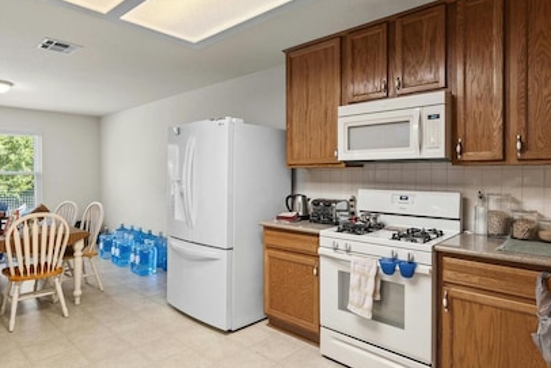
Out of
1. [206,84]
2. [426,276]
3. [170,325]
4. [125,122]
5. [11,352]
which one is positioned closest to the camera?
[426,276]

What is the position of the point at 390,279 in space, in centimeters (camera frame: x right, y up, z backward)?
(67, -56, -225)

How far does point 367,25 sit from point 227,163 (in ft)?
4.69

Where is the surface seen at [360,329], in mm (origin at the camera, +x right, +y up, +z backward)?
(527, -912, -2410)

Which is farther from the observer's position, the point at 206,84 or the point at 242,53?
the point at 206,84

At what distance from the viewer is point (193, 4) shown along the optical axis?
6.80ft

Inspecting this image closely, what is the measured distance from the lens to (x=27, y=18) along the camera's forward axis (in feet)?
7.78

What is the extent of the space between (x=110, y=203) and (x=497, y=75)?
608 cm

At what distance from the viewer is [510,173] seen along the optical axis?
2.39m

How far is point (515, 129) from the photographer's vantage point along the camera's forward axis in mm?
2093

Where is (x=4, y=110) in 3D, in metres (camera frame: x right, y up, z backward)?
(-4.20, 1.14, -5.51)

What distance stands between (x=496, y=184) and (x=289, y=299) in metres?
1.64

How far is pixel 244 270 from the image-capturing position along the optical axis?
3.07 metres

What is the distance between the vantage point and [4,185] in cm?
561

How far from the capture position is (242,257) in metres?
3.04

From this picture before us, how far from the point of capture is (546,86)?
2.00m

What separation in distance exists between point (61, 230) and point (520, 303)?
3274 millimetres

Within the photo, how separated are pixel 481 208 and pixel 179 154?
234 cm

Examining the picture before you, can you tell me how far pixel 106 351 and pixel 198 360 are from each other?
0.69 metres

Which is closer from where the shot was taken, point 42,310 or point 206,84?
point 42,310

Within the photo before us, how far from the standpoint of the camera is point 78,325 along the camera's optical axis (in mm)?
3063

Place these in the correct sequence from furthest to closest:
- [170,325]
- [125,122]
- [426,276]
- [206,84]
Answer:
1. [125,122]
2. [206,84]
3. [170,325]
4. [426,276]

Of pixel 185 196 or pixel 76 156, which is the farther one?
pixel 76 156
